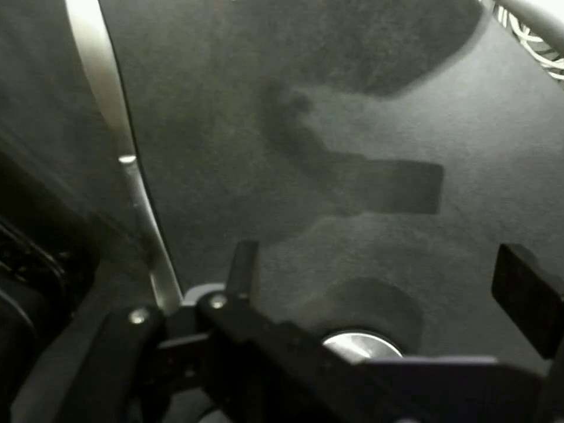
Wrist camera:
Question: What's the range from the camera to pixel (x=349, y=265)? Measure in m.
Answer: About 0.248 m from the camera.

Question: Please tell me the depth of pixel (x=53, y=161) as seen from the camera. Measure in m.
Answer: 0.246 m or so.

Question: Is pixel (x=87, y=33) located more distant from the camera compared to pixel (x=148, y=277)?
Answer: nope

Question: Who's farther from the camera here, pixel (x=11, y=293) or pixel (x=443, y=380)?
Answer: I think pixel (x=11, y=293).

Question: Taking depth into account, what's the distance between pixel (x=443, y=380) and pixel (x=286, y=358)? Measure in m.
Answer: Roughly 0.033 m in a straight line.

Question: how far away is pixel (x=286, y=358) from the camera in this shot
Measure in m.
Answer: 0.086 m.

